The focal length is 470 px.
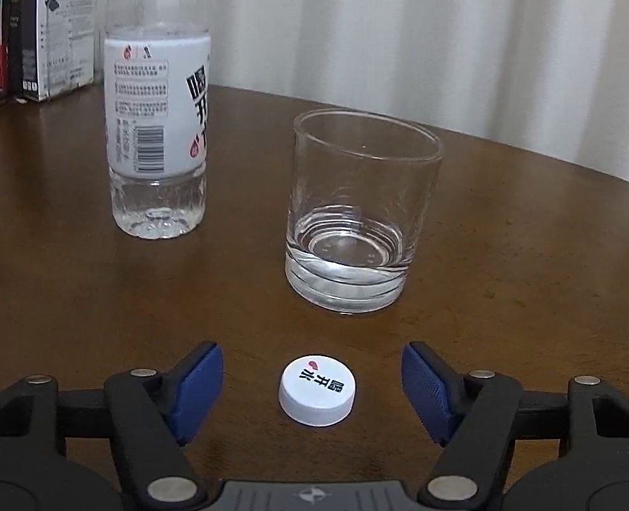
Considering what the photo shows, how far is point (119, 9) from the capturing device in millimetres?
209

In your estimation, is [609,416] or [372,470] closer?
[609,416]

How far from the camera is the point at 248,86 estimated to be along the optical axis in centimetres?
62.5

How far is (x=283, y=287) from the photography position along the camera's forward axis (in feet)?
0.83

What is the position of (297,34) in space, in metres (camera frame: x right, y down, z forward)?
(-0.022, -0.289, 0.585)

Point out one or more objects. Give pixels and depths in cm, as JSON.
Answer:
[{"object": "cap", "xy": [319, 390], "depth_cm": 17.9}]

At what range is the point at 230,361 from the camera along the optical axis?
203 mm

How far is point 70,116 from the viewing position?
455mm

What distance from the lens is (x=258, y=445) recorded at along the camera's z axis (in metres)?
0.17

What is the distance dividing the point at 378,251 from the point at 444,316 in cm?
5.4

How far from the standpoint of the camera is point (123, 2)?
20.8 cm

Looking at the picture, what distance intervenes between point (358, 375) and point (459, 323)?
6.8cm

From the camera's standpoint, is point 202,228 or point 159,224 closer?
point 159,224

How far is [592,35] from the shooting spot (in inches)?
18.35

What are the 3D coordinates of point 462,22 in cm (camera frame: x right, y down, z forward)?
(18.2, -28.3, 52.1)

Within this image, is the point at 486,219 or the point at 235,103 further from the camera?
the point at 235,103

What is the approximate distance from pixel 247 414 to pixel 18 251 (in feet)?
0.58

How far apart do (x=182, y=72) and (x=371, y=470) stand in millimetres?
202
